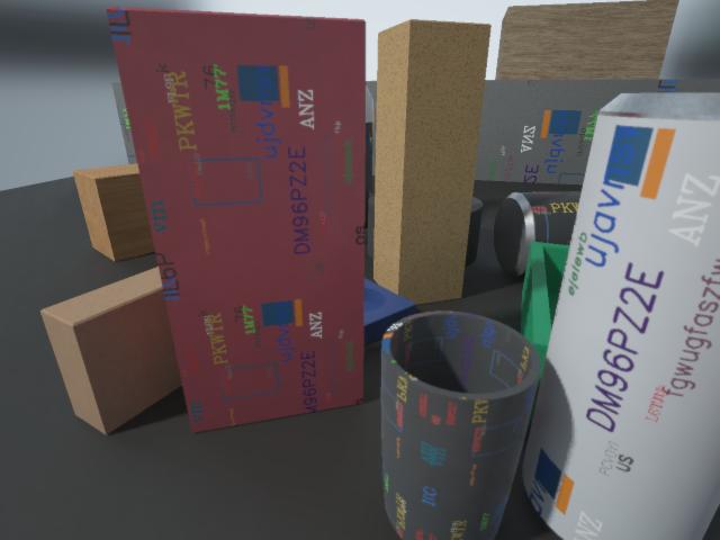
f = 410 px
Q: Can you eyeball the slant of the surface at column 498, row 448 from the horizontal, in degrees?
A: About 89 deg
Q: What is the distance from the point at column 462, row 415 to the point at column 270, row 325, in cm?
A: About 9 centimetres
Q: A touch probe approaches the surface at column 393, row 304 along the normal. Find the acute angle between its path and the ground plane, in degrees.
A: About 90 deg
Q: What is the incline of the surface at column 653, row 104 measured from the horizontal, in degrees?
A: About 45 deg
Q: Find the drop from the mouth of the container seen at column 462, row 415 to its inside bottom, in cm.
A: About 6 centimetres
